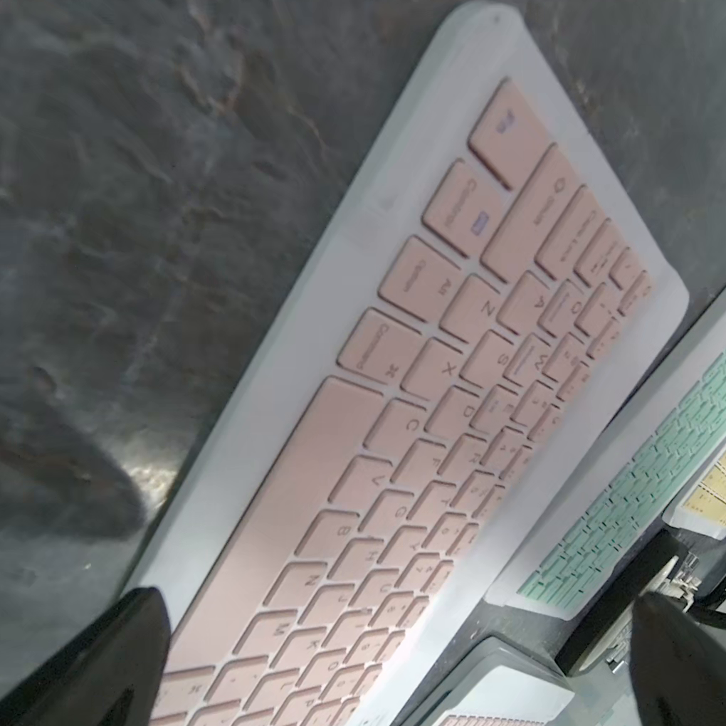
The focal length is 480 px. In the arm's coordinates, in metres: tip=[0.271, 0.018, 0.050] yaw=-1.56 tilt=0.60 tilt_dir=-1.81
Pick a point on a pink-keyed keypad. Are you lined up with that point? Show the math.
Pink-keyed keypad: pixel (512, 285)
Spot straight below the gripper: (316, 495)
Gap right in the picture ≈ 0.059 m
Gap up in the picture ≈ 0.037 m
Picture right, in the arm's axes = (cos(yaw), sin(yaw)) = (cos(-1.56), sin(-1.56)) = (0.011, -1.000)
Picture up, in the arm's axes = (-sin(yaw), cos(yaw)) = (1.000, 0.011)
Move = gap right × picture right + gap up × picture up = 0.059 × (0.011, -1.000) + 0.037 × (1.000, 0.011) = (0.038, -0.059) m
Goal = tip + move = (0.271, 0.018) + (0.038, -0.059) = (0.309, -0.041) m
Distance to move = √(0.038² + (-0.059)²) = 0.070 m
Lined up (within 0.02 m)? 0.070 ≥ 0.02, so no
